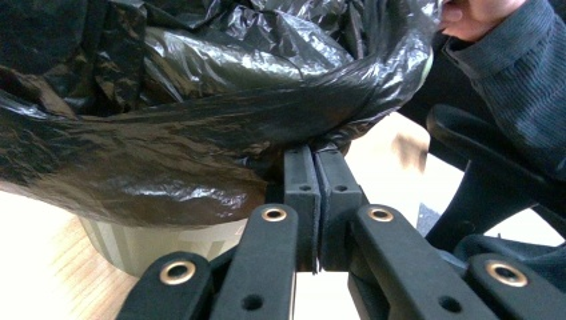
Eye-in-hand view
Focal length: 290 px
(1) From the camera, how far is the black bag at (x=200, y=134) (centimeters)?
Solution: 9.3 cm
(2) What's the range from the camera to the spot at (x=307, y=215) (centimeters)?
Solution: 8.0 cm
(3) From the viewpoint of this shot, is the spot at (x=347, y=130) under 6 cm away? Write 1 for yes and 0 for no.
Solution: 0
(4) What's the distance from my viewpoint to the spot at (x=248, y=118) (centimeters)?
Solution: 9.4 cm
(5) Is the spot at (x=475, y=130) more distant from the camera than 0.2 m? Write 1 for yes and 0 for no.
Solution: 1
